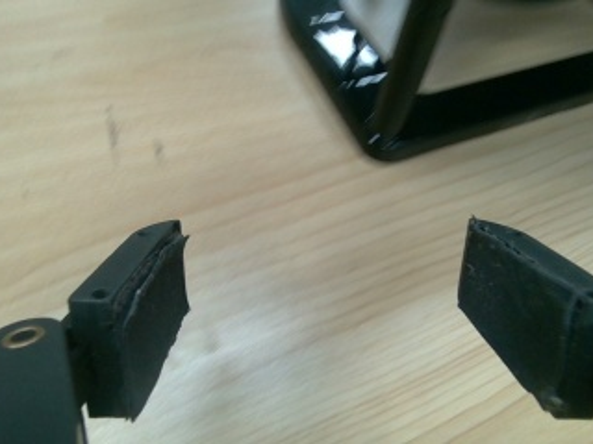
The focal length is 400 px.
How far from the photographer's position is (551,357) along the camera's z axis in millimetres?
73

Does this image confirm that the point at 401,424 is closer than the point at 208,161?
Yes

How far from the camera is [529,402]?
0.491 feet

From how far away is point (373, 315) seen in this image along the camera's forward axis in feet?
0.533

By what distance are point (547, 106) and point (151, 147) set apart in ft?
0.702

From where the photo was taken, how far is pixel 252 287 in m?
0.164

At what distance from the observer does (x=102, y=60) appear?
0.228 meters

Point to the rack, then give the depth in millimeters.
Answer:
(406,139), 199 millimeters

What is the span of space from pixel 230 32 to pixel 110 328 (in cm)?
23.1

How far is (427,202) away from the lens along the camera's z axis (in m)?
0.194

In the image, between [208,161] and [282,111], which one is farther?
[282,111]

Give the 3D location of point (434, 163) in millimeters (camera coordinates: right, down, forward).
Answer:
(70, -30, 207)

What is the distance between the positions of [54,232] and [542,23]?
0.320 meters

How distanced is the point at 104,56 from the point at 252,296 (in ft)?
0.570

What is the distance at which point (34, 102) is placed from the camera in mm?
207

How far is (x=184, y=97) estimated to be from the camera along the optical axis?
0.217 m

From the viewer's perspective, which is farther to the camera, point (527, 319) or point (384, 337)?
point (384, 337)

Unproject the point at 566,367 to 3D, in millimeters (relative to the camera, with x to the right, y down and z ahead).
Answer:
(46, 25, 70)
